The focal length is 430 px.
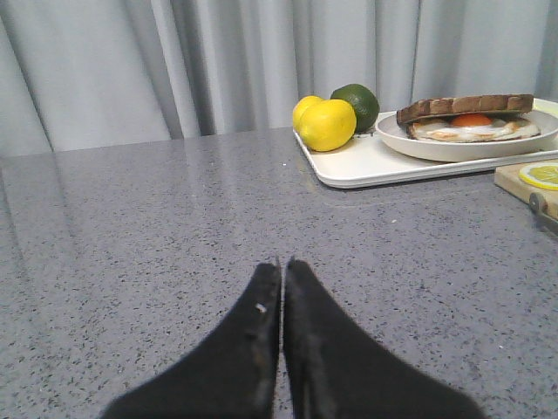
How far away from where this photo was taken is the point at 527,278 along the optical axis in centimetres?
26.1

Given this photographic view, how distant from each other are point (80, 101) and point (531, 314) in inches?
26.17

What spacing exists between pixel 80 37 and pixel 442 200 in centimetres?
56.1

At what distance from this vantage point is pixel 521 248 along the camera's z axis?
0.293 meters

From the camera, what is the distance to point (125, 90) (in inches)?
26.45

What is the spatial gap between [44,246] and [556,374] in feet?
1.249

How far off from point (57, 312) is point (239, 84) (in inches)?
20.34

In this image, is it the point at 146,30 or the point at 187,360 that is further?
the point at 146,30

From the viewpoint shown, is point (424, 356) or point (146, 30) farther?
point (146, 30)

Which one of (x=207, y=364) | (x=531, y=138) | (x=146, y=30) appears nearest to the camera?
(x=207, y=364)

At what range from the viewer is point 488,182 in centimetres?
41.4

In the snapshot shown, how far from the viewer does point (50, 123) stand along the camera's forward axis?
2.269 ft

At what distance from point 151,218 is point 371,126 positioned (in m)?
0.347

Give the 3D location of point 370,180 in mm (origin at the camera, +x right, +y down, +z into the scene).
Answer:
(89, -10, 420)

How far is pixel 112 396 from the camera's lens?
0.690 ft

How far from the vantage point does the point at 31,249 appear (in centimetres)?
37.6

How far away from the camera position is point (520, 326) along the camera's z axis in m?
0.223

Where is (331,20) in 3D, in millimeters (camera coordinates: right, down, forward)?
(82, -266, 674)

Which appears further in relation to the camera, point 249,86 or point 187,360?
point 249,86

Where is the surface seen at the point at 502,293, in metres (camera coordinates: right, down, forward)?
(0.129, 0.060, 0.250)

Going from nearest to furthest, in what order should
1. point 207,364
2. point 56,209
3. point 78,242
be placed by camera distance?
point 207,364 → point 78,242 → point 56,209

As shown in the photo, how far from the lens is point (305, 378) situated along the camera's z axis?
0.078m

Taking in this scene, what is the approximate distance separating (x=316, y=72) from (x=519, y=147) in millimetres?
374
